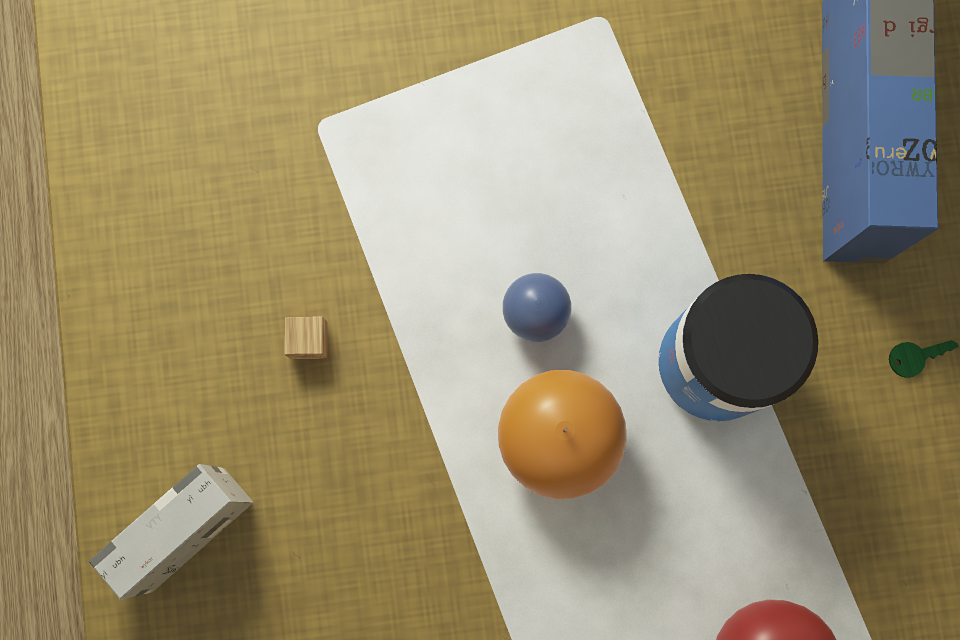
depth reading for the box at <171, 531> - 0.706 m.
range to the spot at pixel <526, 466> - 0.718 m.
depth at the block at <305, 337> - 0.768 m.
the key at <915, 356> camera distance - 0.783 m.
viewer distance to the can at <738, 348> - 0.676 m.
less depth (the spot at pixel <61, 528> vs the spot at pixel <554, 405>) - The spot at pixel <554, 405>.
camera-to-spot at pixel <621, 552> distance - 0.769 m.
